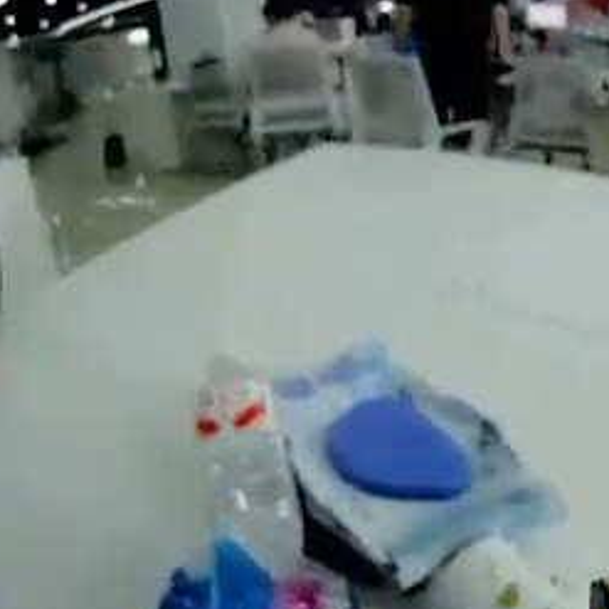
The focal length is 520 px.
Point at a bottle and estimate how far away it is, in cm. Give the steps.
Pixel: (255, 506)
Edge pixels: (208, 471), (286, 458)
Size in pixels = sqrt((286 - 208)^2 + (471 - 458)^2) = 79 px
Actual size ≈ 4.3 cm
Distance = focal length * actual size / size in pixels = 520 * 4.3 / 79 = 28.3 cm
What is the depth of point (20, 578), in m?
0.28
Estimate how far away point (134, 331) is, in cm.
51.6
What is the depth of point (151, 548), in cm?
29.6
